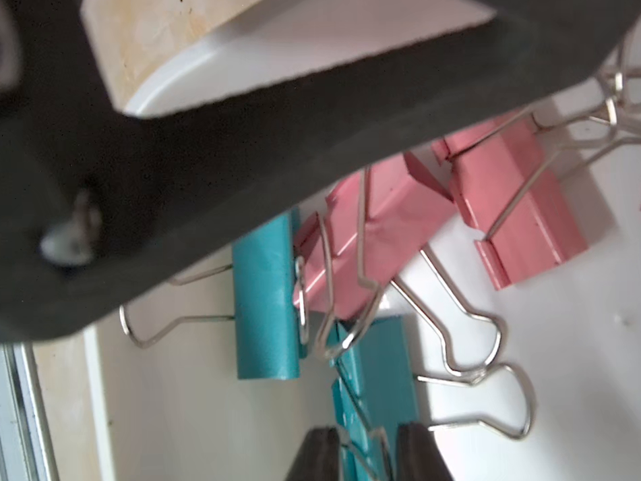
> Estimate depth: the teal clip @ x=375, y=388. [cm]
13.6 cm
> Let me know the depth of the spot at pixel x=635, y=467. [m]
0.114 m
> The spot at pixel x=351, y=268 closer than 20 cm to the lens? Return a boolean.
true
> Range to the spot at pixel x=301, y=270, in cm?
14.0 cm
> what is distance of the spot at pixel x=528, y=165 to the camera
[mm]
113 mm
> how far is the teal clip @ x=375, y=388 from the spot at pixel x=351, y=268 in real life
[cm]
3.4 cm
